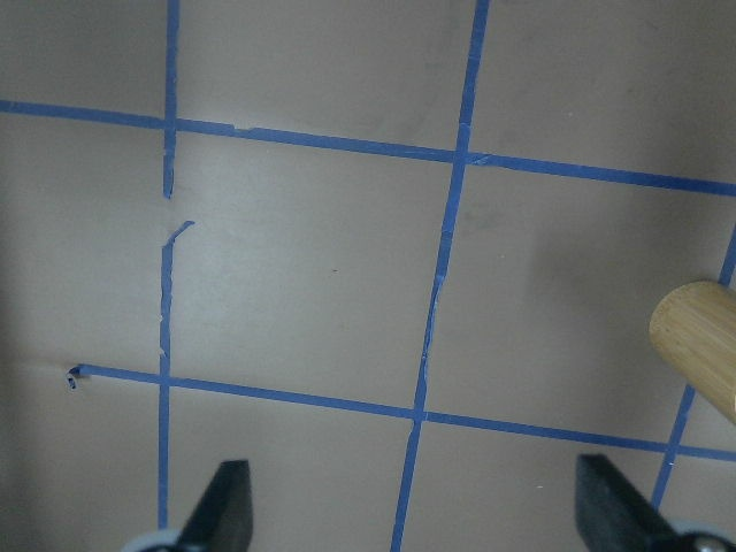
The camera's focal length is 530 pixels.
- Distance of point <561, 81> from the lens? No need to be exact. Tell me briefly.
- The camera is 42 centimetres from point <561, 81>.
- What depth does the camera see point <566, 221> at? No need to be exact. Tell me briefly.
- Around 45 centimetres.
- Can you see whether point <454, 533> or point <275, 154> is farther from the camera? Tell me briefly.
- Point <454, 533>, by depth.
